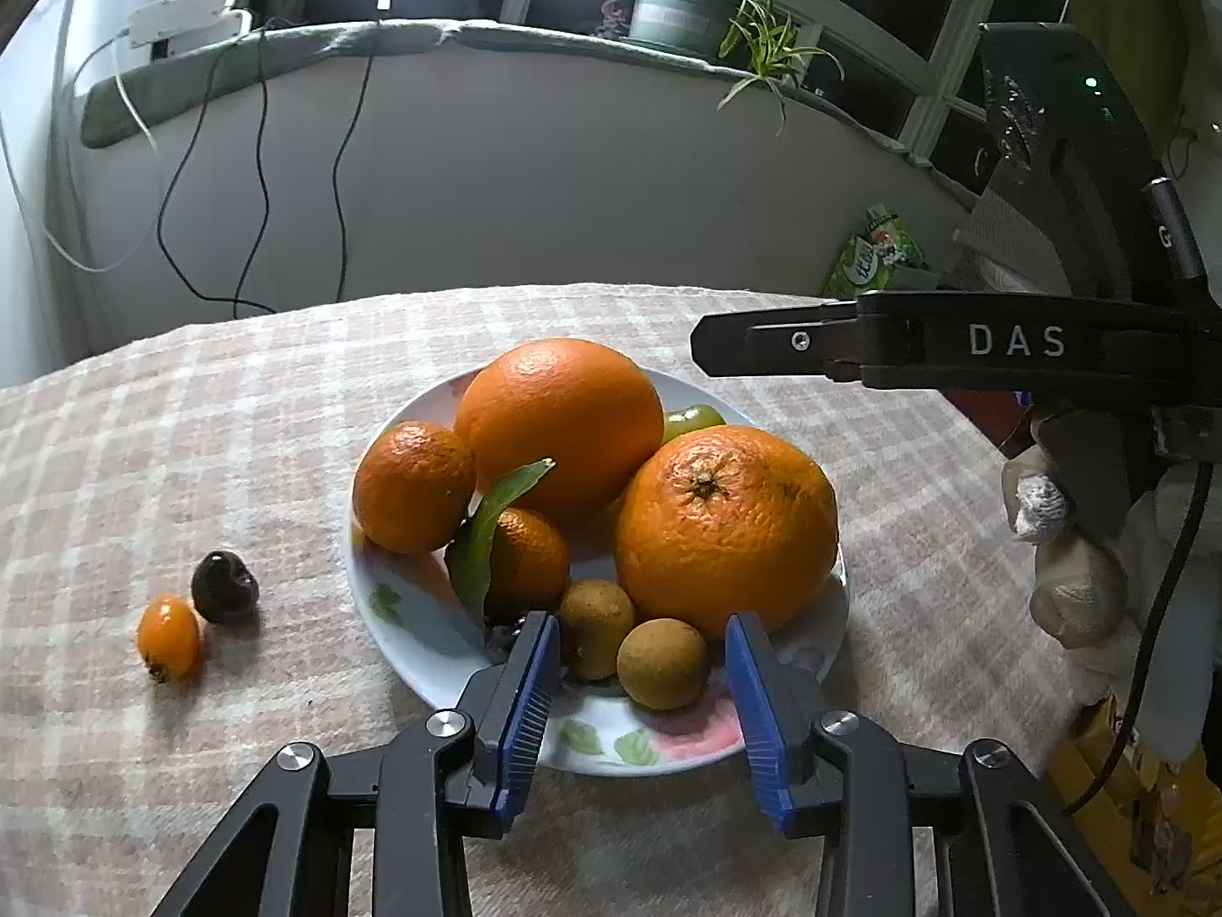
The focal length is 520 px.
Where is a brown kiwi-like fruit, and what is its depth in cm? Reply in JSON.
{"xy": [594, 606], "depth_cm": 14.7}
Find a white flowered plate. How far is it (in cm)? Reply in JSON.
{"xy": [430, 640], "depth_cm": 13.2}
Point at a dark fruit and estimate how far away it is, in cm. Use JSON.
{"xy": [223, 587], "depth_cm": 12.8}
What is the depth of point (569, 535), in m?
0.19
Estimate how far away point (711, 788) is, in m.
0.15
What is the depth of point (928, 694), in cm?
18.8
